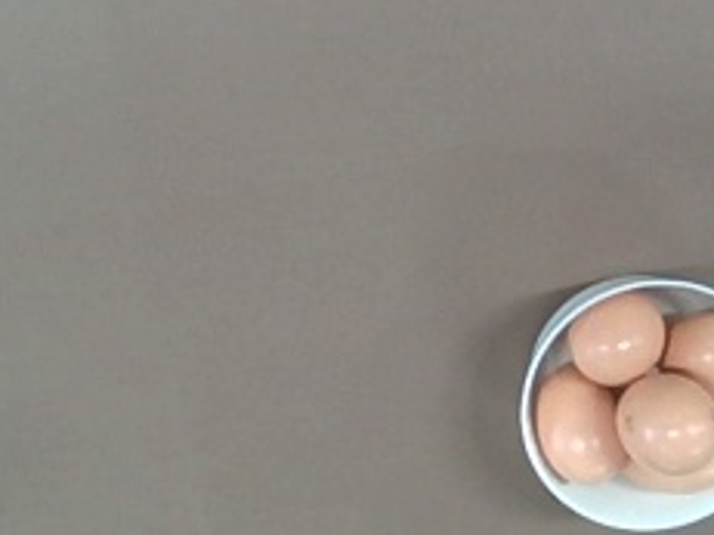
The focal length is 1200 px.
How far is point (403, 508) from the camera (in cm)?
57.9
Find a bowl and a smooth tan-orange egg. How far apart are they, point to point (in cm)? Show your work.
Bowl: pixel (616, 505), depth ≈ 53.3 cm
Smooth tan-orange egg: pixel (712, 344), depth ≈ 52.2 cm
Offset in the image plane ≈ 8.3 cm
Depth offset = 53.3 − 52.2 = 1.1 cm
Distance = √(offset in the image plane² + depth offset²) = √(8.3² + 1.1²) = 8.4 cm
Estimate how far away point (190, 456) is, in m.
0.57
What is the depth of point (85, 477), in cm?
57.3
